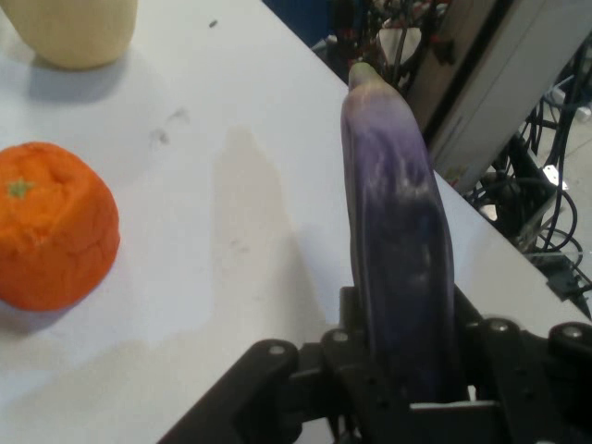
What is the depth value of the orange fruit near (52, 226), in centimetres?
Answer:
21.1 cm
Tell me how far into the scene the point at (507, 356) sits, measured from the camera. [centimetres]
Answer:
12.0 cm
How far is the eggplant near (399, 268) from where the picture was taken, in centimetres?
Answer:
15.4 cm
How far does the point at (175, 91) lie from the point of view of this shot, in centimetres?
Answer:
33.1 cm
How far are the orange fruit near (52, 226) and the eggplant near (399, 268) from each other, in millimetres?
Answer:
133 mm
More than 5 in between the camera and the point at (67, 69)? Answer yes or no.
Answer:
yes
